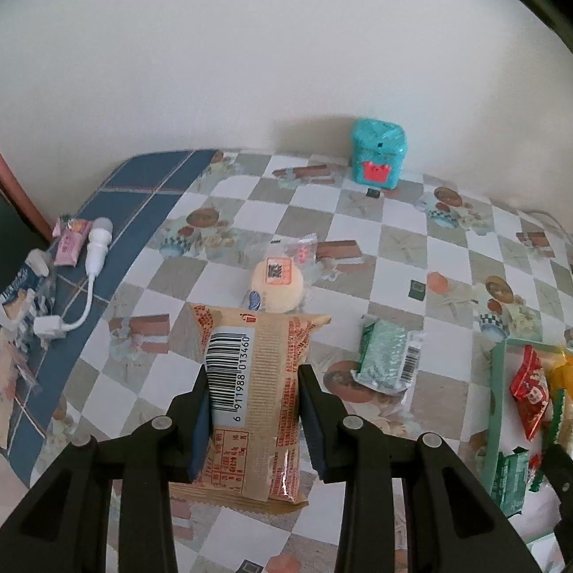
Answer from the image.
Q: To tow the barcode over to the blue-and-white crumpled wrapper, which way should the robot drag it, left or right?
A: left
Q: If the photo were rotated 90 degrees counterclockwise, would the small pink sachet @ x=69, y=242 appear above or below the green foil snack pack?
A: below
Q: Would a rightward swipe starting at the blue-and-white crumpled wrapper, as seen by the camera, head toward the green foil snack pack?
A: yes
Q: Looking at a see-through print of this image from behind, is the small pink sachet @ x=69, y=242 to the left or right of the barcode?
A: right
